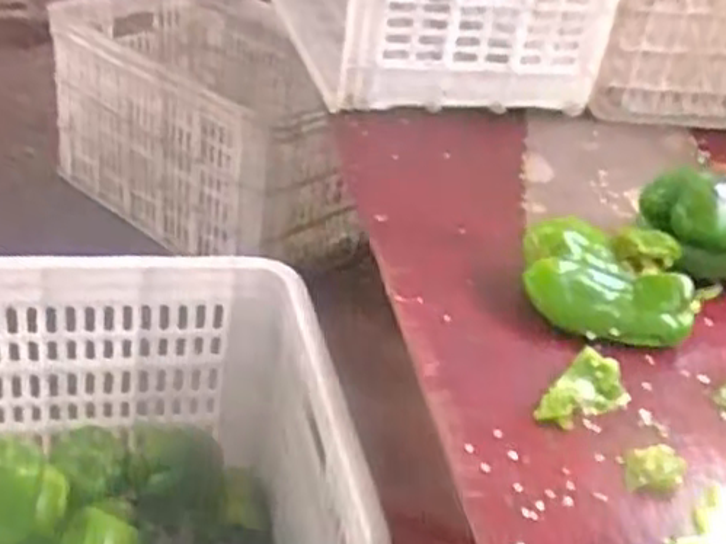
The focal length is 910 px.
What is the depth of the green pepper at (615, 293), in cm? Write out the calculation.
Edge pixels: (523, 239), (691, 330)
True span ≈ 14.4 cm
Span in the image = √((691 − 523)² + (330 − 239)²) = 191 px
Distance from the camera = focal length × true span ÷ span in the image = 910 × 14.4 ÷ 191 = 68.6 cm
